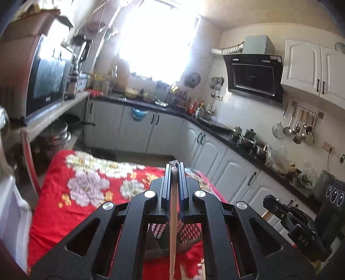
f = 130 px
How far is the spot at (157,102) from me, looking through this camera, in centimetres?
Its depth is about 193.2 cm.

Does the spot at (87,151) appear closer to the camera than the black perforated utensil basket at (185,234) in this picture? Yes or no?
no

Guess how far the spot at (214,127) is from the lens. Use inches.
The spot at (214,127) sits about 57.5 in away.

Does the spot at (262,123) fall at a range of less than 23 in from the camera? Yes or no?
no

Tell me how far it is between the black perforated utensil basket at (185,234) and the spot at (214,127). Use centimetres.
My estimate is 130.4 cm.

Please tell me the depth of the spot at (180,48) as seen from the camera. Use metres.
Close to 1.933 m.

